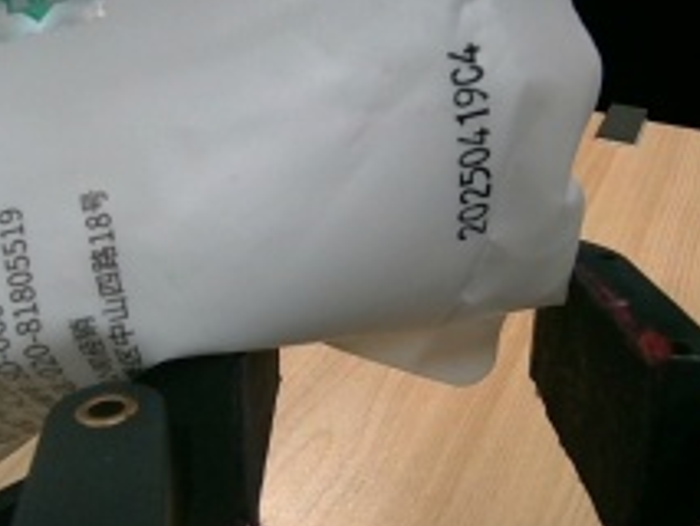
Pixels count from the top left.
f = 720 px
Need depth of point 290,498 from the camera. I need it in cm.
I'd estimate 20.2 cm.

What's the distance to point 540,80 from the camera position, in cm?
The camera is 7.4 cm from point 540,80.

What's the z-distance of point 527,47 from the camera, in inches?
Estimated at 2.9 in.

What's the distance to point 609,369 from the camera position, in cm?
The camera is 8.0 cm from point 609,369.

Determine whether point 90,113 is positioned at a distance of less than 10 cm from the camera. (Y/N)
Y

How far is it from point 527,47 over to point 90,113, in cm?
Around 5.1 cm.

